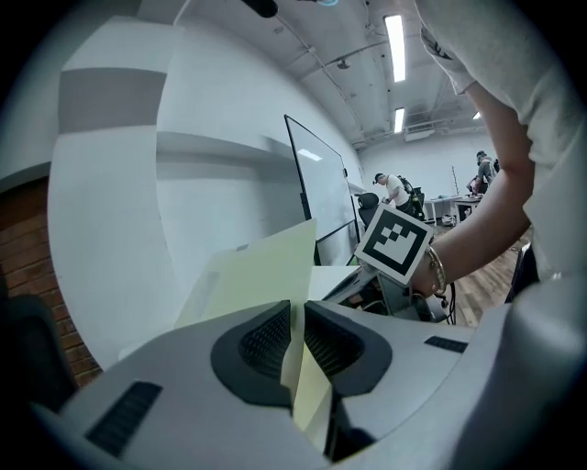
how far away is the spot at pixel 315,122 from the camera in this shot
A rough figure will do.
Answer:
The distance between the lens and the spot at pixel 315,122 is 1625 millimetres.
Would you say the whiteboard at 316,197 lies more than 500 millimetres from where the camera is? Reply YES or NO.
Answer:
YES
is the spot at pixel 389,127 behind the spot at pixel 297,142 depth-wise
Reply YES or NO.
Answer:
YES
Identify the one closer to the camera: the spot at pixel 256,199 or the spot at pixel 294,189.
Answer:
The nearer to the camera, of the spot at pixel 256,199 and the spot at pixel 294,189, is the spot at pixel 256,199.
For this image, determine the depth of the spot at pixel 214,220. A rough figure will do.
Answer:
From the viewpoint of this photo, the spot at pixel 214,220 is 654 millimetres away.
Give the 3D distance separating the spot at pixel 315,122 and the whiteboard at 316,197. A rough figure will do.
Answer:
distance from the spot at pixel 315,122 to the whiteboard at 316,197 is roughly 1495 millimetres
